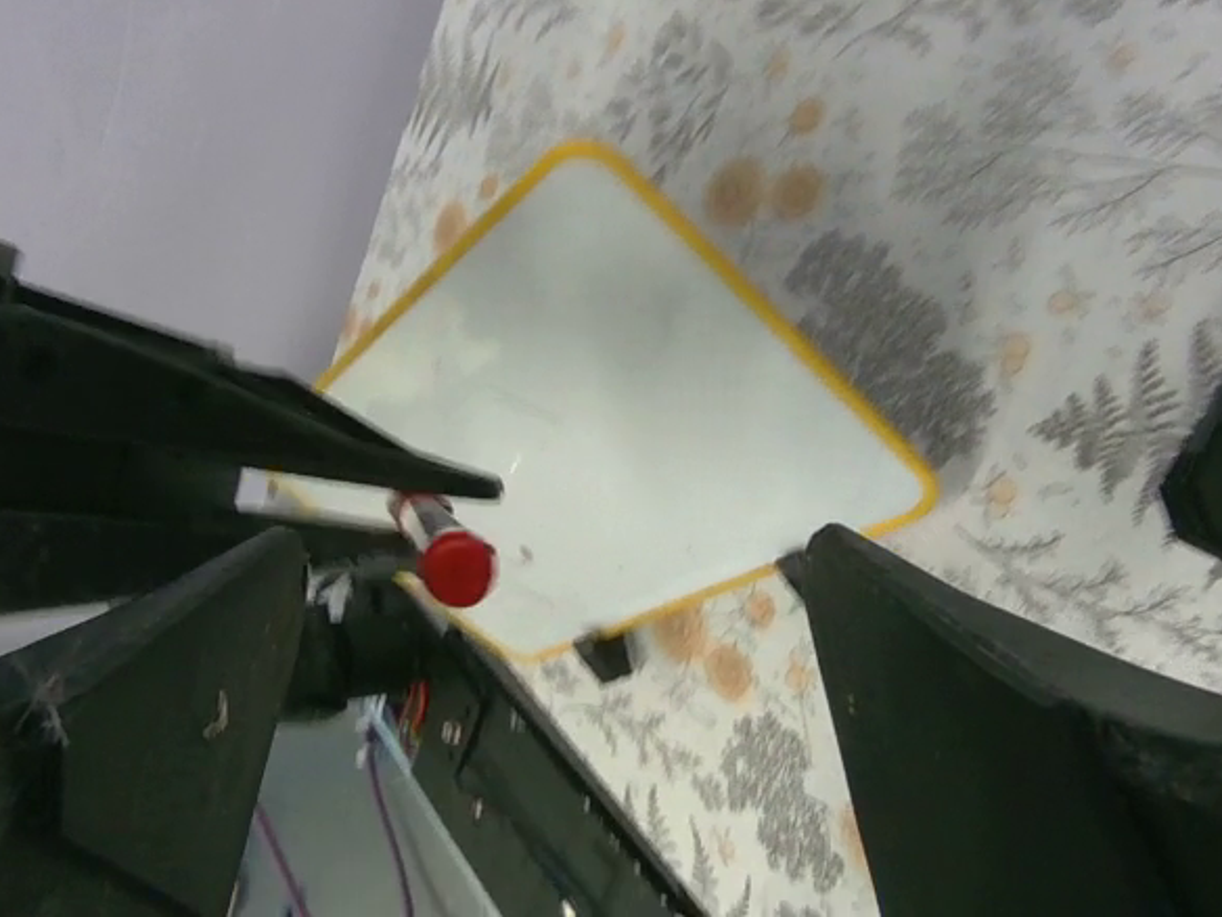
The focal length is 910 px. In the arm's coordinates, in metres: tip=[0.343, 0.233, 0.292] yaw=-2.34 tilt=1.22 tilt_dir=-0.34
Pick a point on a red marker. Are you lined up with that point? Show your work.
Red marker: at (455, 551)
Where the gripper would land, going straight down: (1143, 543)
Gap right in the image ≈ -0.072 m
Gap up in the image ≈ -0.002 m
Image right, in the arm's axes = (cos(yaw), sin(yaw)) = (cos(-2.34), sin(-2.34)) = (-0.696, -0.718)
Image up, in the arm's axes = (-sin(yaw), cos(yaw)) = (0.718, -0.696)
Move = gap right × image right + gap up × image up = -0.072 × (-0.696, -0.718) + (-0.002) × (0.718, -0.696) = (0.049, 0.053) m
New position = tip + move = (0.343, 0.233) + (0.049, 0.053) = (0.392, 0.286) m
Length of the move = √(0.049² + 0.053²) = 0.072 m
Lined up (within 0.02 m)? 0.072 ≥ 0.02, so no
